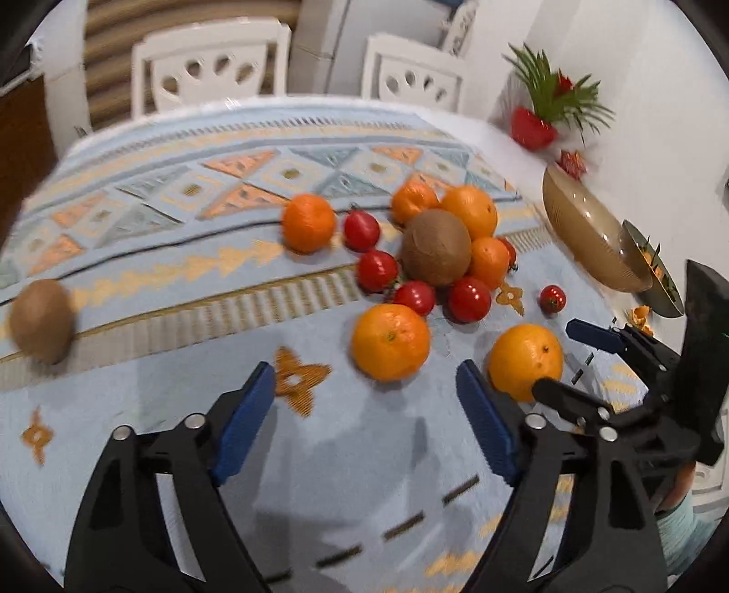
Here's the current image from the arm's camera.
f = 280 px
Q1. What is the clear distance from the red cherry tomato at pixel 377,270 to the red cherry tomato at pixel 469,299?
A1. 4.0 centimetres

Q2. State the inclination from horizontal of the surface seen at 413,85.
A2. 73°

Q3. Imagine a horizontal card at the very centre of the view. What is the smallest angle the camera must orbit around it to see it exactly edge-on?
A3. 54°

